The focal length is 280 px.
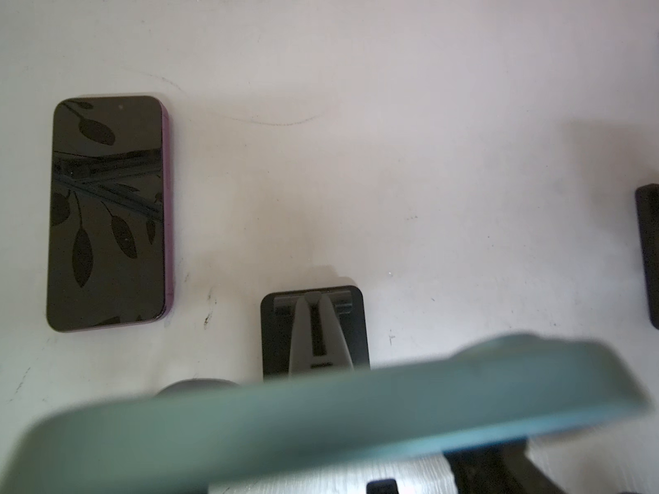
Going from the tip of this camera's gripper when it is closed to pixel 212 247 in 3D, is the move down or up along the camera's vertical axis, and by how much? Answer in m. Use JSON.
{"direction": "up", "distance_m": 0.049}

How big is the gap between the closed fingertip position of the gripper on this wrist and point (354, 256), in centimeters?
11.6

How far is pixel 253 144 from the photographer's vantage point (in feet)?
0.686

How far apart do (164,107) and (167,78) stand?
0.026m

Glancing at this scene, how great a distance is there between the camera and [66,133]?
0.631 feet

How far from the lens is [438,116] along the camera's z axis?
0.743 ft

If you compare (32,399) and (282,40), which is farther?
(282,40)

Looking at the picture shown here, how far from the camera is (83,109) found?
195mm

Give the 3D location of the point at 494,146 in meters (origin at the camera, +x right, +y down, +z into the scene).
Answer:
(0.139, -0.079, 0.227)

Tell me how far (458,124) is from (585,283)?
15.7 centimetres

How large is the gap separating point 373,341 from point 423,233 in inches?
3.34

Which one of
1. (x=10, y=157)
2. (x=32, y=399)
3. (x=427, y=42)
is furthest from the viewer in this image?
(x=427, y=42)

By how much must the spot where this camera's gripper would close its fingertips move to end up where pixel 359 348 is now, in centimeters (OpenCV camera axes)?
(1.8, 1.4, 8.9)

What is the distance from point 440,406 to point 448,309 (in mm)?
157

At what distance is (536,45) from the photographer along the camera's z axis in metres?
0.247

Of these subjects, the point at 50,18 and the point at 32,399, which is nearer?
the point at 32,399

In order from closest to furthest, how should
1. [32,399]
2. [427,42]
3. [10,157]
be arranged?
[32,399] → [10,157] → [427,42]

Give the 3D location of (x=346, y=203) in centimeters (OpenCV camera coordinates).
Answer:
(1.3, -3.1, 20.8)

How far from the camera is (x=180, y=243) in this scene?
7.62 inches

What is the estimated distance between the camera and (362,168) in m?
0.213

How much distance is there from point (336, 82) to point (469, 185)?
133 mm

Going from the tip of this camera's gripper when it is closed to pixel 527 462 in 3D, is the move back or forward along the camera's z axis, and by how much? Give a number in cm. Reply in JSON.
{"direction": "back", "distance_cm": 3.3}

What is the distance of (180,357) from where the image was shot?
18.2 cm

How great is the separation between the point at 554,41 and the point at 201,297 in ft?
1.213

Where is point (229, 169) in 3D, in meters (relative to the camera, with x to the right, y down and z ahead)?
(-0.073, -0.053, 0.204)

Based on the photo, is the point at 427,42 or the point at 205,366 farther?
the point at 427,42

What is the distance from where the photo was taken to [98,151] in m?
0.192
